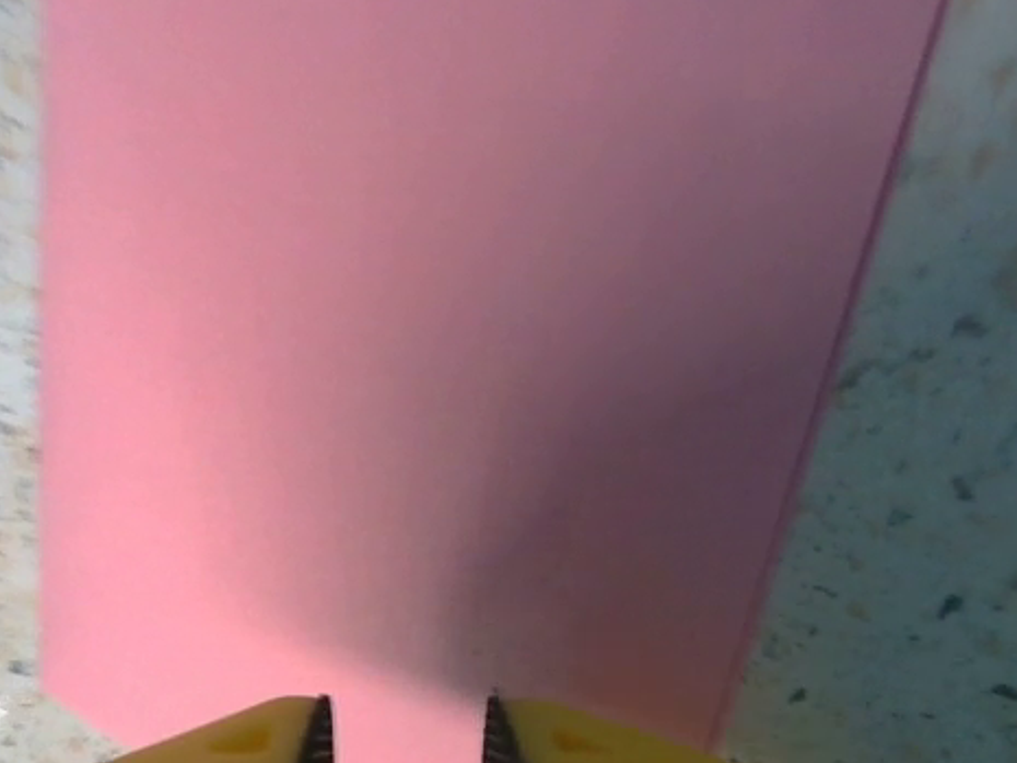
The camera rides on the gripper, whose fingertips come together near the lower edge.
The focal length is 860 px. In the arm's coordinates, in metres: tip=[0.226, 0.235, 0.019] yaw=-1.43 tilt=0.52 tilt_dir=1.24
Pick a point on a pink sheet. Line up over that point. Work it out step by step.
Pink sheet: at (464, 204)
Going straight down, the gripper lands at: (459, 682)
Error right in the picture ≈ 0.001 m
Error up in the picture ≈ 0.056 m
Picture right, in the arm's axes = (cos(yaw), sin(yaw)) = (cos(-1.43), sin(-1.43)) = (0.140, -0.990)
Picture up, in the arm's axes = (-sin(yaw), cos(yaw)) = (0.990, 0.140)
Move = error right * picture right + error up * picture up = 0.001 * (0.140, -0.990) + 0.056 * (0.990, 0.140) = (0.056, 0.007) m
Goal = tip + move = (0.226, 0.235) + (0.056, 0.007) = (0.282, 0.242) m
Length of the move = sqrt(0.056^2 + 0.007^2) = 0.056 m
Lined up before the move (within 0.02 m)? 0.056 >= 0.02, so no
